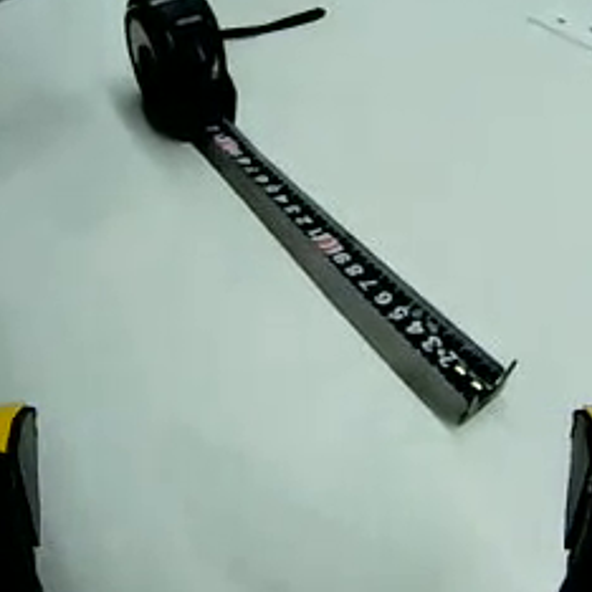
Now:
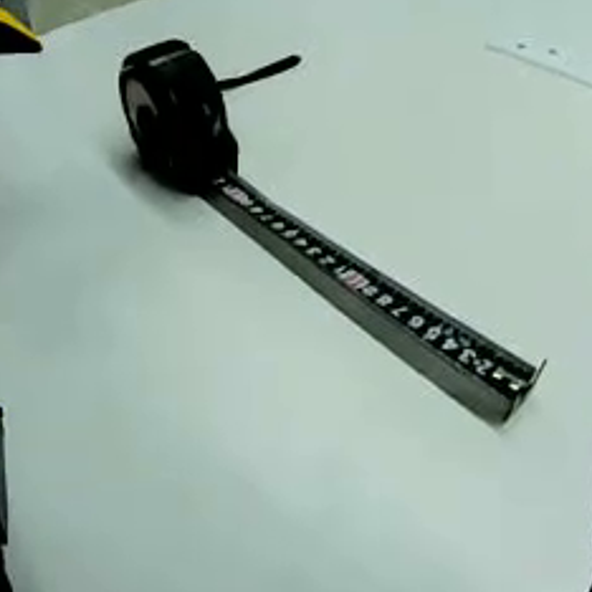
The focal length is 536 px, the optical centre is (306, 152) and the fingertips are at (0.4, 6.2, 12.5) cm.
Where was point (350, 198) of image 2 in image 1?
[350, 156]
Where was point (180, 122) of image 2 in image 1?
[176, 65]
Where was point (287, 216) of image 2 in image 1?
[273, 169]
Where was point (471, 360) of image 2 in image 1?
[435, 349]
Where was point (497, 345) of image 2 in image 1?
[466, 336]
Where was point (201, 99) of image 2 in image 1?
[197, 43]
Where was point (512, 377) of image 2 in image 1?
[476, 375]
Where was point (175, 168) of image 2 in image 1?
[169, 112]
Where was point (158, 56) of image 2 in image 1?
out of view
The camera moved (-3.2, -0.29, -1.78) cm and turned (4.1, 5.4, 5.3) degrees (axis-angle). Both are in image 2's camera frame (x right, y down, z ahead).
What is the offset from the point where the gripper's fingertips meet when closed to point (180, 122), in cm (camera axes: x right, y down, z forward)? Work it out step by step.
Same point in image 1: (176, 65)
Lens distortion: small
Corrected for the turn = (176, 65) rotated by (-4.1, -5.4, -5.3) degrees = (117, 117)
Parallax in x = 117 - 180 = -63 px
Pixels from centre = 117 - 306 = -189 px
Depth = (focal length · move right - pixels from centre · move ahead) / parallax = (536 · (-3.2) - (-189) · (-1.78)) / (-63) = (-1715.2 - 336.42) / (-63) = -2051.62 / (-63) = 32.6 cm
Right of the camera = (x - centre x) · depth / focal length = (180 - 306) · 32.6 / 536 = -7.7 cm
Down from the camera = (y - centre y) · depth / focal length = (122 - 152) · 32.6 / 536 = -1.8 cm
Offset = (right, down, depth) - fingertips = (-7.7, -1.8, 32.6) - (0.4, 6.2, 12.5) = (-8.1, -8.0, 20.1) cm
Is that point where the fingertips would close? no
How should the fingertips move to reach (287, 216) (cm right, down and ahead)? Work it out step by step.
Same point in image 1: (273, 169)
Lens distortion: small
Corrected for the turn = (273, 169) rotated by (-4.1, -5.4, -5.3) degrees = (225, 213)
Parallax in x = 225 - 287 = -62 px
Pixels from centre = 225 - 306 = -81 px
Depth = (focal length · move right - pixels from centre · move ahead) / parallax = (536 · (-3.2) - (-81) · (-1.78)) / (-62) = (-1715.2 - 144.18) / (-62) = -1859.38 / (-62) = 30.0 cm
Right of the camera = (x - centre x) · depth / focal length = (287 - 306) · 30.0 / 536 = -1.1 cm
Down from the camera = (y - centre y) · depth / focal length = (216 - 152) · 30.0 / 536 = 3.6 cm
Offset = (right, down, depth) - fingertips = (-1.1, 3.6, 30.0) - (0.4, 6.2, 12.5) = (-1.5, -2.6, 17.5) cm
Is that point where the fingertips would close? no
